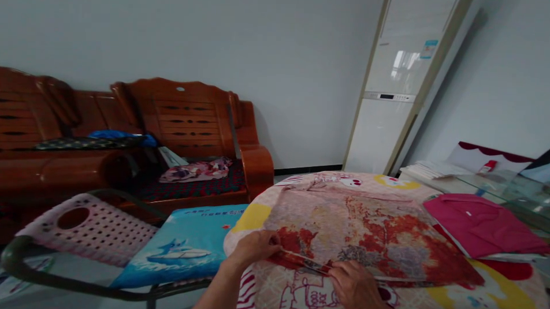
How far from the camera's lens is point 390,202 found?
58.4 cm

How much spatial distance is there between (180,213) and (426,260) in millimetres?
844

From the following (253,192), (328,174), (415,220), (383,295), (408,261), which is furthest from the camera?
(253,192)

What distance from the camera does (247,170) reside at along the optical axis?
1.01 metres

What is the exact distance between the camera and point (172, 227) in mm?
670

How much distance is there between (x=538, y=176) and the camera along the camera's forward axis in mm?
670

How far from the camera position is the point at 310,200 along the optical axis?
631mm

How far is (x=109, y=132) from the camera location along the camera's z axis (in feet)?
4.36

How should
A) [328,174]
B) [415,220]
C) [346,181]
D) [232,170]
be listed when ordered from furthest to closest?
[232,170], [328,174], [346,181], [415,220]

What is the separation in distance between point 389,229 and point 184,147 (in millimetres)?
1367

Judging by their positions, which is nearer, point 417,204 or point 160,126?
point 417,204

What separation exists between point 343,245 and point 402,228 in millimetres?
217

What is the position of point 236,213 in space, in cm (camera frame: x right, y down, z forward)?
(-14.8, 30.3, 72.6)

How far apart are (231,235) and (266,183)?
519 mm

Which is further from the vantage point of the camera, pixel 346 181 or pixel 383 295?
pixel 346 181

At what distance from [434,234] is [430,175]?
0.74 metres

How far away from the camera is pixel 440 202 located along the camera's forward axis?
0.48 meters

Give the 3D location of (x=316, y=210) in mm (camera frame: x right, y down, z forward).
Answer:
(132, 248, 567)

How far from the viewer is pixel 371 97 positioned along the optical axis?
1376mm

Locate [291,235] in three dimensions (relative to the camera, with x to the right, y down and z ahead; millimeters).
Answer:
(39, 291, 459)

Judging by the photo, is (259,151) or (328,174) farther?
(259,151)

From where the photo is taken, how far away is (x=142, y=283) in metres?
0.52

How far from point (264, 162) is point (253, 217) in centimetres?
51.4
